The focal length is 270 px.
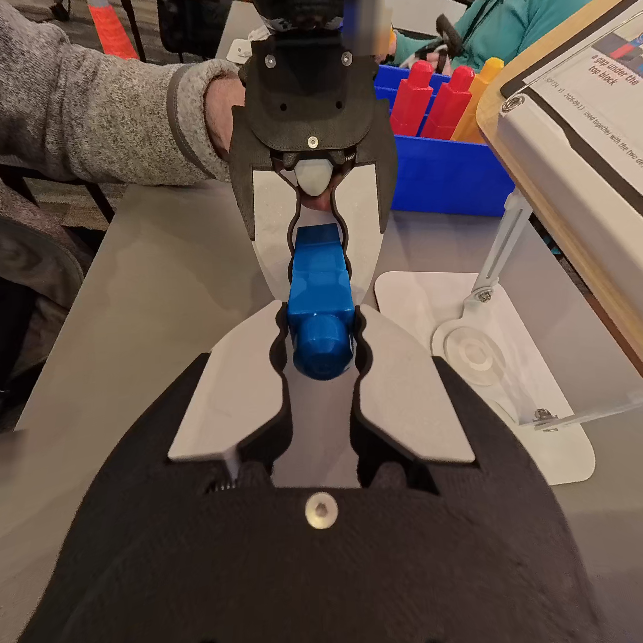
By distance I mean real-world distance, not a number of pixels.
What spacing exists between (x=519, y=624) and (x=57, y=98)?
41.7 cm

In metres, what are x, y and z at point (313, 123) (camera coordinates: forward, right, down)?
(0.151, -0.005, -0.110)

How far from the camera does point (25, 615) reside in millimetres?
148

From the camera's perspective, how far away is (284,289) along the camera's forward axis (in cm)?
18.2

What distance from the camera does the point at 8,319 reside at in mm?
251

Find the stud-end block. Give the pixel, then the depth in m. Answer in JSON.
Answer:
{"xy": [320, 302], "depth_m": 0.129}

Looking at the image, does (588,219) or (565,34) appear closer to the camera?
(588,219)

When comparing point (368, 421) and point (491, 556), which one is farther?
point (368, 421)

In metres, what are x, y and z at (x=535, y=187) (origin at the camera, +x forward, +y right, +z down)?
(0.159, 0.126, -0.079)

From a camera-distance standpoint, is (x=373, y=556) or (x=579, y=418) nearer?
(x=373, y=556)

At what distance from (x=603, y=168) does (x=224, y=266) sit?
0.296 metres

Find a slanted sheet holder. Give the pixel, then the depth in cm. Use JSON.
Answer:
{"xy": [574, 122], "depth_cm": 15.7}

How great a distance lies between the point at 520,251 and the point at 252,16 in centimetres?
154.5

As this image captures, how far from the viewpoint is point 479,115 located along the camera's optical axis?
206 millimetres

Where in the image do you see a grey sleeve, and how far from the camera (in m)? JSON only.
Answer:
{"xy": [104, 114], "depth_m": 0.246}

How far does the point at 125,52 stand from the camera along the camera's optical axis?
1815 millimetres

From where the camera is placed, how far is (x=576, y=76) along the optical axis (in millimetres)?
167

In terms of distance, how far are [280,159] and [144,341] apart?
7.47 inches

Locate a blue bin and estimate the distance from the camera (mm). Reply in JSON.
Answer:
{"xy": [448, 173], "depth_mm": 341}

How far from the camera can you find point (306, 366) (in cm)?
11.8

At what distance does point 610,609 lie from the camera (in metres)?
0.186
